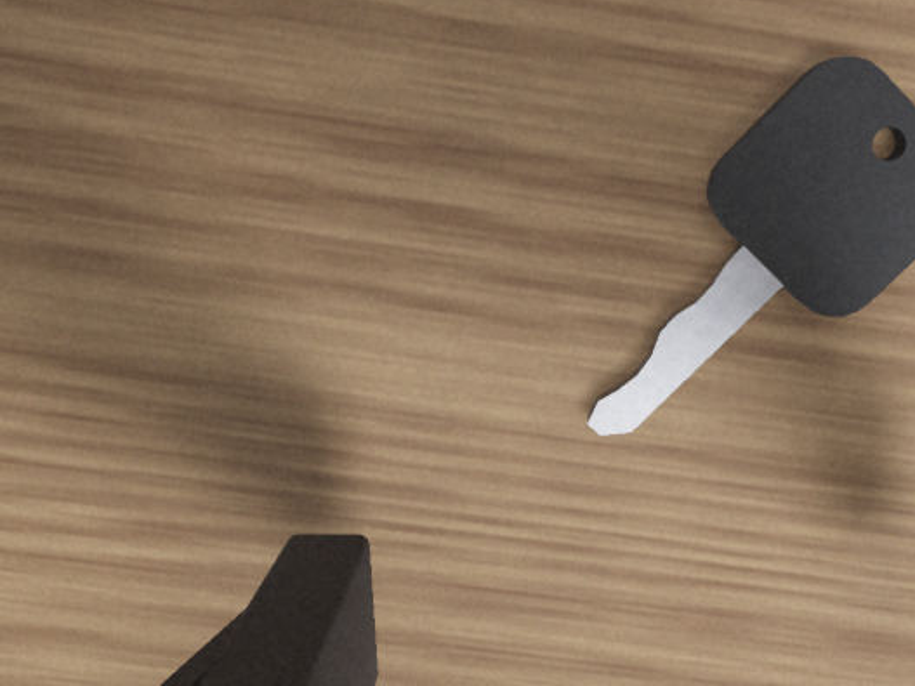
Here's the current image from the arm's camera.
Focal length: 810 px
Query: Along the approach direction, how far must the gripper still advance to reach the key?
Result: 1.6 cm
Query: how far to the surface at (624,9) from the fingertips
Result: 6.8 cm
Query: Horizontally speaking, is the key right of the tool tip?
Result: Yes
